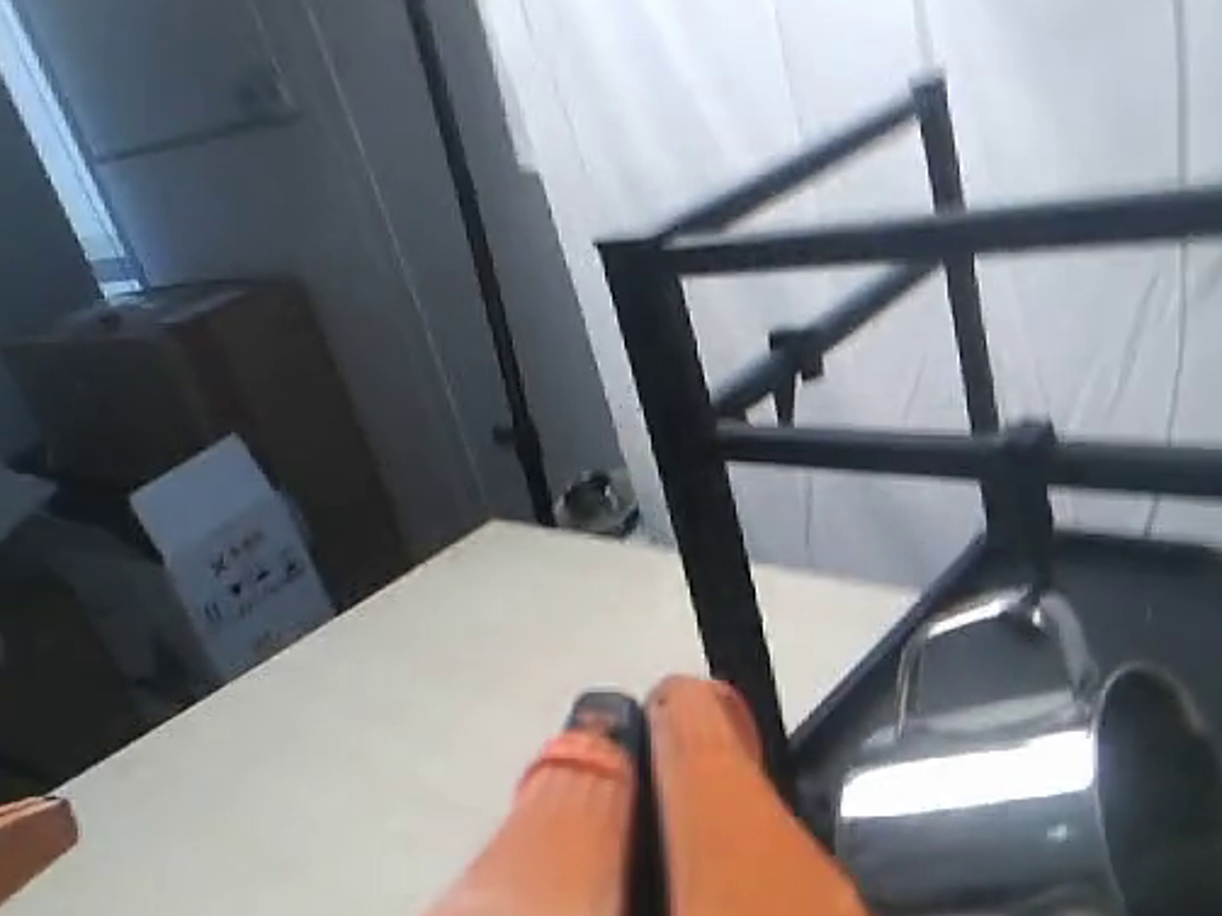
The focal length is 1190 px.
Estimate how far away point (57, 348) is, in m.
2.18
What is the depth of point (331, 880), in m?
0.76
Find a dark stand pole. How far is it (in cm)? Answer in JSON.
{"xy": [649, 300], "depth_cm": 35.6}
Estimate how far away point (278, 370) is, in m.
2.05
